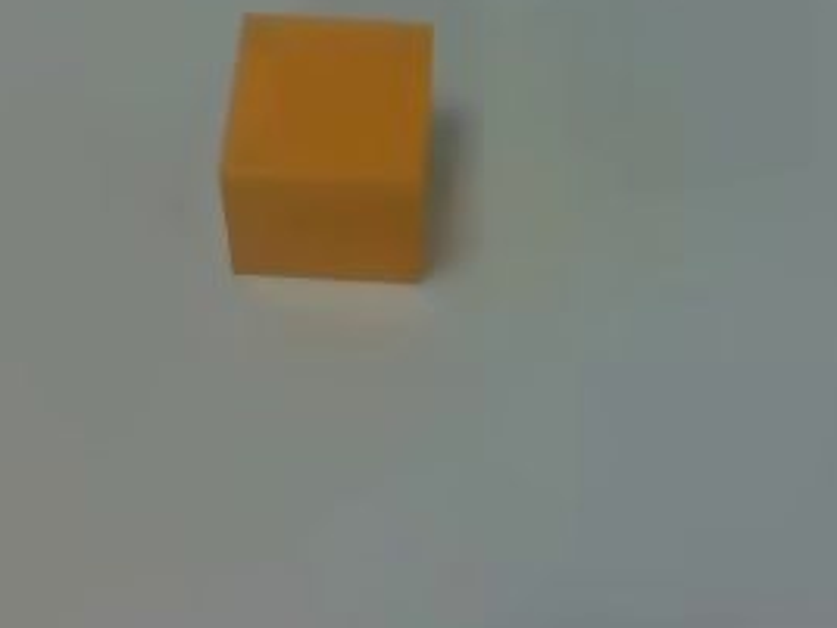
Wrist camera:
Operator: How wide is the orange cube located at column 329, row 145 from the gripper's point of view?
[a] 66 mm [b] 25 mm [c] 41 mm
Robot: [c] 41 mm
